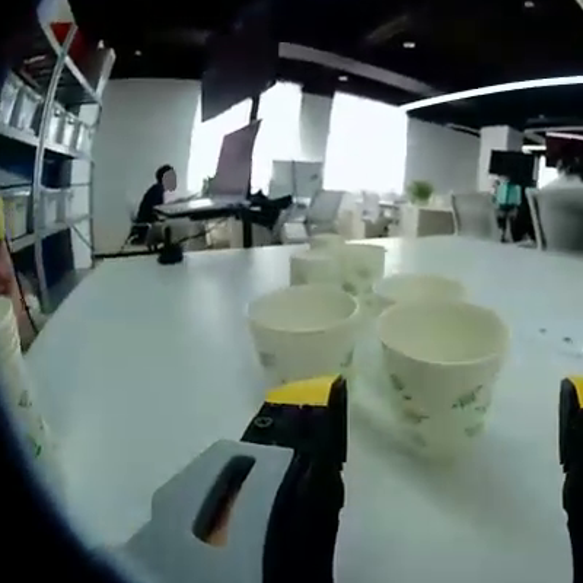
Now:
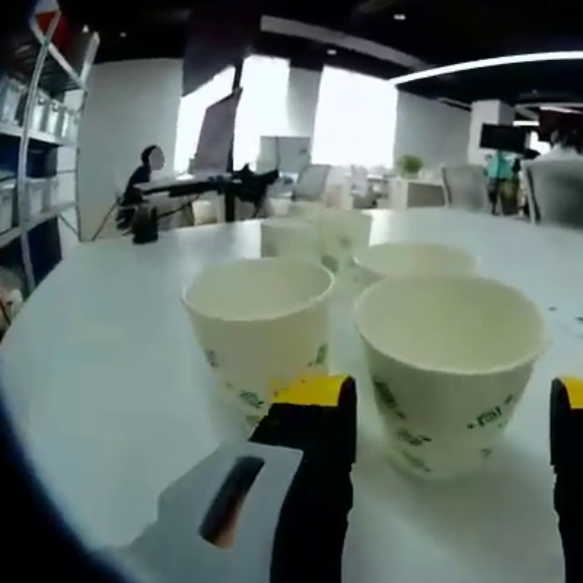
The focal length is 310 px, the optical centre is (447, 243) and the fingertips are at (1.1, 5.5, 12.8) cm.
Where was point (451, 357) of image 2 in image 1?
[453, 357]
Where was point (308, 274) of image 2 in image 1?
[336, 301]
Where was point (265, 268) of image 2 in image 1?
[301, 296]
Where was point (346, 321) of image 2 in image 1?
[369, 340]
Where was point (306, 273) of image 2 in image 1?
[334, 300]
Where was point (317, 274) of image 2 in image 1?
[343, 301]
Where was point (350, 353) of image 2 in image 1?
[372, 364]
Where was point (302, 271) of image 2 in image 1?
[331, 299]
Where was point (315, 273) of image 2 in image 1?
[342, 300]
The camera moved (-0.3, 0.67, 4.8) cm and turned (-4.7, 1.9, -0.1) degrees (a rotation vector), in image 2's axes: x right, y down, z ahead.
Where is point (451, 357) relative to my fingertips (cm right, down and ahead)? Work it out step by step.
Match in image 1: (453, 357)
Lens distortion: too large to triangulate
Estimated depth: about 14.2 cm
Right of the camera: about 0.2 cm
Down from the camera: about 5.5 cm
From the fingertips = (right, down, depth) - fingertips = (0.2, 5.5, 14.2) - (1.1, 5.5, 12.8) = (-0.9, 0.0, 1.4) cm
Would closing now pinch that exact spot? maybe
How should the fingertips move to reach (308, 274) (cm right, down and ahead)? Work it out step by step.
Match in image 1: (336, 301)
Lens distortion: too large to triangulate
Estimated depth: about 14.9 cm
Right of the camera: about -7.2 cm
Down from the camera: about 1.6 cm
From the fingertips = (right, down, depth) - fingertips = (-7.2, 1.6, 14.9) - (1.1, 5.5, 12.8) = (-8.3, -3.9, 2.1) cm
Would closing now pinch that exact spot? no
